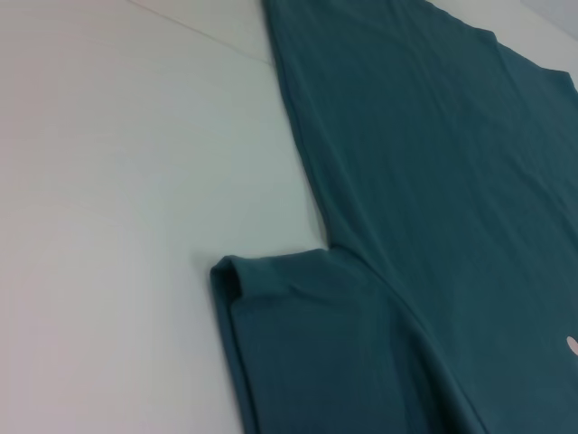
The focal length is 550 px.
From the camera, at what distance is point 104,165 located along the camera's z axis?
9.44 inches

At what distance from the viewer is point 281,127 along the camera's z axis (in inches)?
13.14

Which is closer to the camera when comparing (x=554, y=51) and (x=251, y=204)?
(x=251, y=204)

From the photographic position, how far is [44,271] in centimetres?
19.5

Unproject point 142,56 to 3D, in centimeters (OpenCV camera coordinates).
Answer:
(-7.7, -9.0, 30.4)

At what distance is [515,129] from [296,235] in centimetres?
36.5

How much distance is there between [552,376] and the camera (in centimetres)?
31.5

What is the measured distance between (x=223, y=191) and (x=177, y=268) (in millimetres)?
58

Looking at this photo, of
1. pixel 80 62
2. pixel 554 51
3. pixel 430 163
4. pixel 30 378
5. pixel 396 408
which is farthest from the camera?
pixel 554 51

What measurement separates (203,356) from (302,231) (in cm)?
9.8

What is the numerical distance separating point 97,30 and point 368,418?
0.238 m

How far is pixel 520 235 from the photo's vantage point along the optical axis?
0.408 metres

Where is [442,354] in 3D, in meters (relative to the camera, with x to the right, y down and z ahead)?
(0.078, 0.066, 0.273)

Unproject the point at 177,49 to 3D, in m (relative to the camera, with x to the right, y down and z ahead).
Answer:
(-0.062, -0.101, 0.327)

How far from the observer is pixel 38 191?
0.701 ft

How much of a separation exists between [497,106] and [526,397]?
35.8 cm

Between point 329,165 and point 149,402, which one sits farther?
point 329,165

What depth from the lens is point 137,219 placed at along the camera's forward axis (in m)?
0.231

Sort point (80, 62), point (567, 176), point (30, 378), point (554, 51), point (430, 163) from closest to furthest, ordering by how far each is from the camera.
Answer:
point (30, 378) → point (80, 62) → point (430, 163) → point (567, 176) → point (554, 51)

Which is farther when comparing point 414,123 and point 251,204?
point 414,123

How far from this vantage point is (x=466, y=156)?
0.446 meters

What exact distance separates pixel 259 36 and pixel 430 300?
0.722 ft

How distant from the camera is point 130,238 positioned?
0.223 meters
